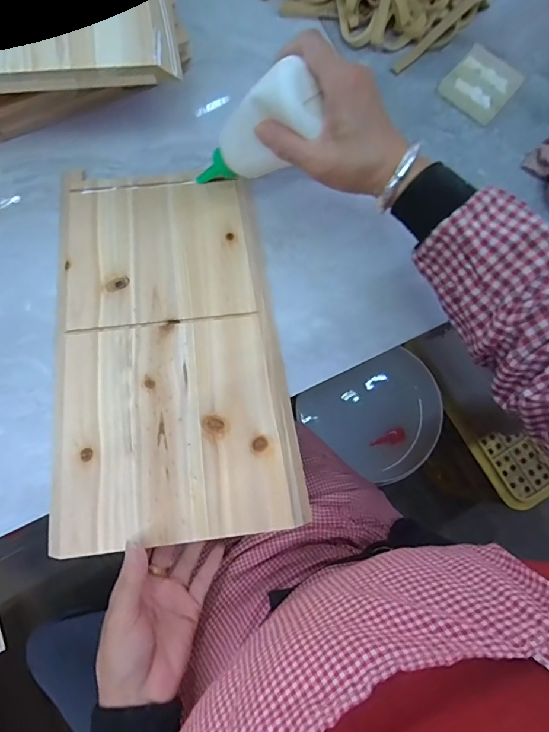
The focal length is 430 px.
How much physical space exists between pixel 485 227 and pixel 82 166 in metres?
0.40

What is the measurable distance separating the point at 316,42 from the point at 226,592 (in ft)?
1.59

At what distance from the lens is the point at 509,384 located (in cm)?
33.7

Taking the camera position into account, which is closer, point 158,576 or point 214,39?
point 158,576

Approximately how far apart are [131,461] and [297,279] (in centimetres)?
24.2

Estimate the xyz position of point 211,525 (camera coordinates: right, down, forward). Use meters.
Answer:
(-0.055, 0.141, 0.377)

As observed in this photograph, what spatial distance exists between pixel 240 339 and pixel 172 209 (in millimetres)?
153

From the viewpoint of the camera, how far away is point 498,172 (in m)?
0.47

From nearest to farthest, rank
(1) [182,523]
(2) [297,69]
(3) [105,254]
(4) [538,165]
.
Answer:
1. (2) [297,69]
2. (1) [182,523]
3. (3) [105,254]
4. (4) [538,165]

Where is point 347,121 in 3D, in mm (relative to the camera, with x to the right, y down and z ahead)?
(53, -178, 311)

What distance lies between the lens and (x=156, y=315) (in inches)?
16.25

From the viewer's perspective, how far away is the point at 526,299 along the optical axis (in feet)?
1.02

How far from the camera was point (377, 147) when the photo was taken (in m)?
0.32

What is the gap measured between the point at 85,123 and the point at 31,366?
0.892 ft

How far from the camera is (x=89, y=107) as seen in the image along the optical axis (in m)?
0.47

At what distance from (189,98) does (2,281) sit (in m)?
0.28

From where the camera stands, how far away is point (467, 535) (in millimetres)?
1169

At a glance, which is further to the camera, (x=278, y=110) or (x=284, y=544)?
(x=284, y=544)

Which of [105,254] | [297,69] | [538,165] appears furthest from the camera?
[538,165]

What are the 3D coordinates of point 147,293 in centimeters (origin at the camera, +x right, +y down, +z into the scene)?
(-12.4, -7.0, 41.7)

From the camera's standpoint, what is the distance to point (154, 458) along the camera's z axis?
1.270 ft

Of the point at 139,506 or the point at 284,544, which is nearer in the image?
the point at 139,506

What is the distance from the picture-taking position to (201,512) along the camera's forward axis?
0.38 m
